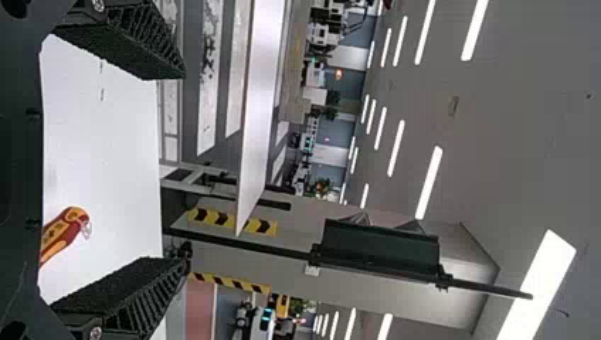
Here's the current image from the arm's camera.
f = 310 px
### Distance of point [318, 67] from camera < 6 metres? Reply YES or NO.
NO

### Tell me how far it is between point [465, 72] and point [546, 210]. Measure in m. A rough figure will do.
2.4 metres

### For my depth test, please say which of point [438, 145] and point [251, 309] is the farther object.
point [251, 309]

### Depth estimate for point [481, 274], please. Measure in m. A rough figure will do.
2.6 metres

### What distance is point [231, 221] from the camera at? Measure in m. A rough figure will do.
2.7 metres

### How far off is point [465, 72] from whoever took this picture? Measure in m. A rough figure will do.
3.9 metres

